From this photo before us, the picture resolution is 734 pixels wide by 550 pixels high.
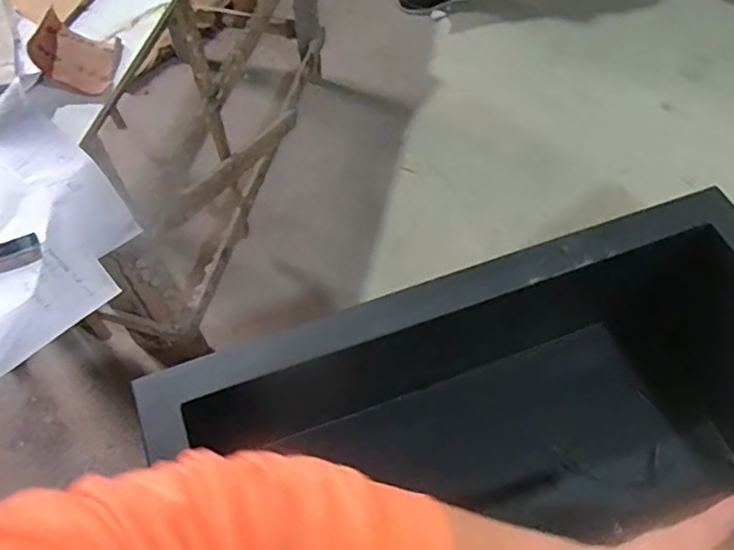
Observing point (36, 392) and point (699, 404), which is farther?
point (36, 392)

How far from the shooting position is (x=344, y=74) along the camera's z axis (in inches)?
74.93

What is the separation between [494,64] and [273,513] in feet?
6.237

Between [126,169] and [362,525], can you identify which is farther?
[126,169]

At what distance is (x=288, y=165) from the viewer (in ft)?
5.246

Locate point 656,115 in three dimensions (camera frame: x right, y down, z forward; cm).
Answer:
(85.2, -47.3, 186.4)

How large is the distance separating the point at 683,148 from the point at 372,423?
5.128 ft

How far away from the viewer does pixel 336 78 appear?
6.216ft

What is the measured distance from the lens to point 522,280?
48.9cm

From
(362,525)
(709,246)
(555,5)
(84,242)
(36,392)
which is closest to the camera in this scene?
(362,525)

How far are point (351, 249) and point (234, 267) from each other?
333 mm

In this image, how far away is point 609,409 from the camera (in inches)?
23.77

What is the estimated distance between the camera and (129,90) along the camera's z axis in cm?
182.0

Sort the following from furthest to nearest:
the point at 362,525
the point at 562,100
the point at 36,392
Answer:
the point at 562,100
the point at 36,392
the point at 362,525

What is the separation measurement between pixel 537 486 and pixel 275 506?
0.361 metres

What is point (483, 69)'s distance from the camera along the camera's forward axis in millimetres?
1941

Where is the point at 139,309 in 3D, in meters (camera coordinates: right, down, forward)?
(-0.463, 0.071, 1.210)

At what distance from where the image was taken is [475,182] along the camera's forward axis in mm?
1678

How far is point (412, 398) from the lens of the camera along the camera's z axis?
1.988ft

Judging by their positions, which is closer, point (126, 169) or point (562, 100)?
point (126, 169)

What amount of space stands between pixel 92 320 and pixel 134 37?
0.726 metres

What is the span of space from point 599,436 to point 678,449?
7.2 centimetres

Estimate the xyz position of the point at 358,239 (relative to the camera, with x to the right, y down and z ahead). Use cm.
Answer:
(-2.6, -10.1, 172.9)
